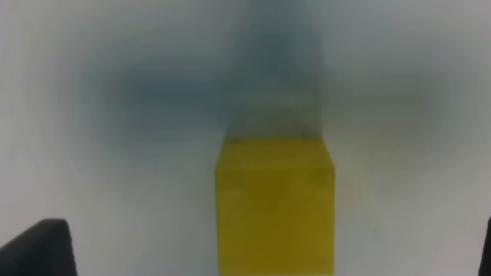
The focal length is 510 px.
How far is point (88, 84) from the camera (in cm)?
21.5
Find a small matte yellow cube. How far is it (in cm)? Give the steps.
Location: (275, 183)
Edge pixels: (217, 207), (334, 206)
Span in the image = √((334 − 217)² + (207 − 206)²) = 117 px
Physical span ≈ 4.0 cm
Depth = focal length × physical span ÷ span in the image = 510 × 4.0 ÷ 117 = 17.4 cm
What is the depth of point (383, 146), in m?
0.22
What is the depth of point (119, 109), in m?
0.22
